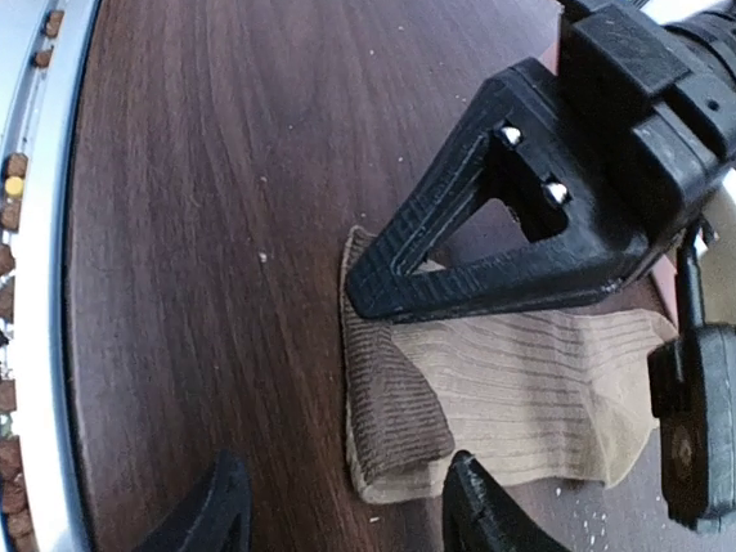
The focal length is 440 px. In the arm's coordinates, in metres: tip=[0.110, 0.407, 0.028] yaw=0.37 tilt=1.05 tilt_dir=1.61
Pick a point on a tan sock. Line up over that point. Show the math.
Tan sock: pixel (542, 391)
Going straight down, the gripper lands at: (309, 474)
Offset right in the picture: about 0.109 m
Offset up in the picture: about 0.029 m
Picture right, in the arm's axes = (cos(yaw), sin(yaw)) = (cos(0.37), sin(0.37)) = (0.932, 0.362)
Picture up, in the arm's axes = (-sin(yaw), cos(yaw)) = (-0.362, 0.932)
Move = offset right * picture right + offset up * picture up = 0.109 * (0.932, 0.362) + 0.029 * (-0.362, 0.932) = (0.091, 0.066) m
Target = tip + move = (0.110, 0.407) + (0.091, 0.066) = (0.201, 0.473) m
Length of the move = sqrt(0.091^2 + 0.066^2) = 0.112 m
Lined up already (within 0.02 m)? 0.112 >= 0.02, so no
